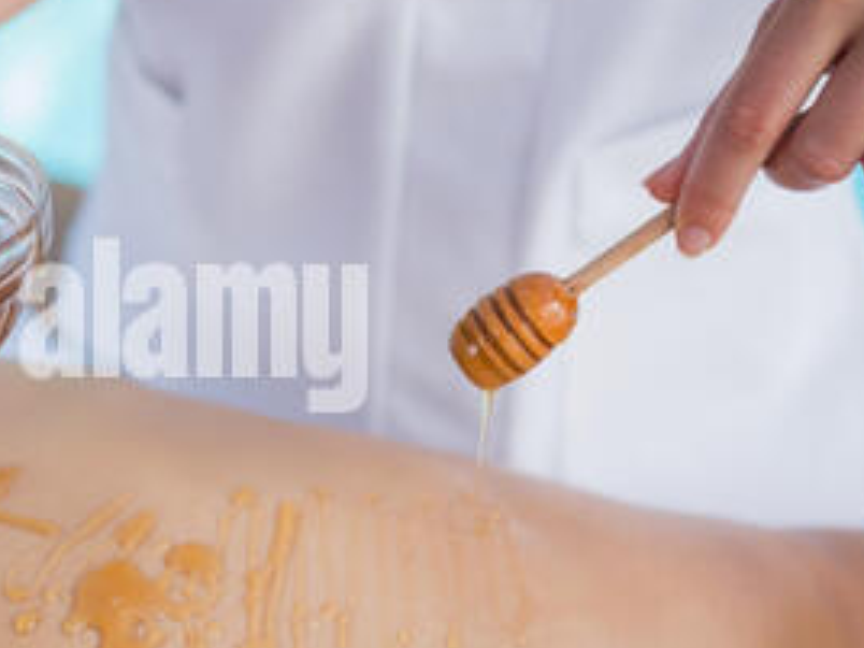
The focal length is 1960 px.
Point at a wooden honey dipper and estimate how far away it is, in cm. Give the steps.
Location: (536, 314)
Endpoints: (462, 369), (672, 214)
Apparent size = √((672 − 462)² + (369 − 214)²) = 261 px
Actual size ≈ 7.2 cm
Depth = focal length × actual size ÷ apparent size = 1960 × 7.2 ÷ 261 = 54.1 cm
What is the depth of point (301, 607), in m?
0.57
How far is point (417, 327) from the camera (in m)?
0.71
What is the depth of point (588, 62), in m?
0.65
